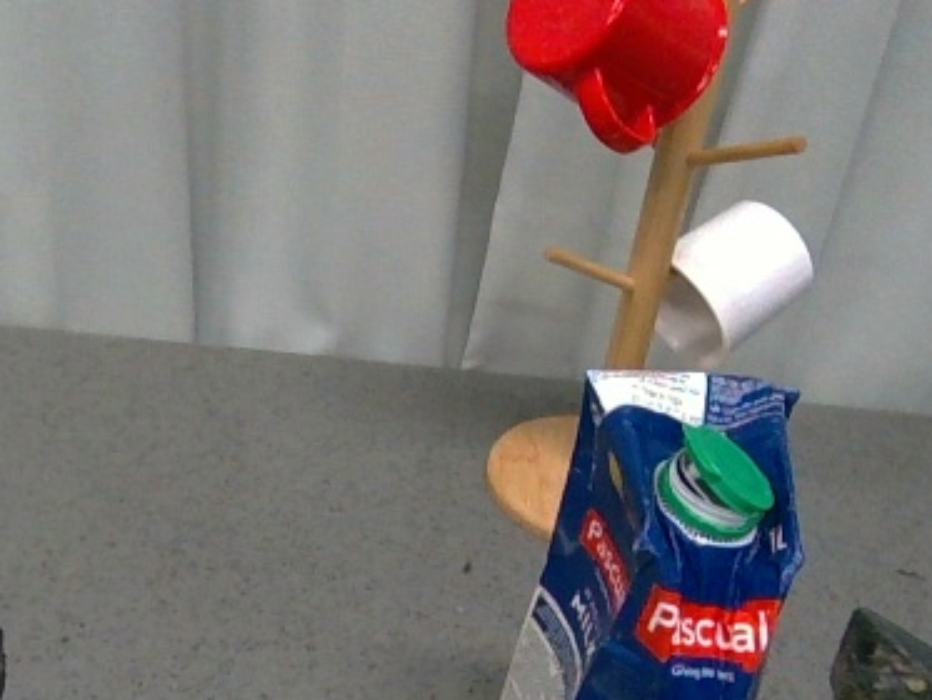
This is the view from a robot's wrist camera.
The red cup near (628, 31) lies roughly 37.2 centimetres from the fingertips.
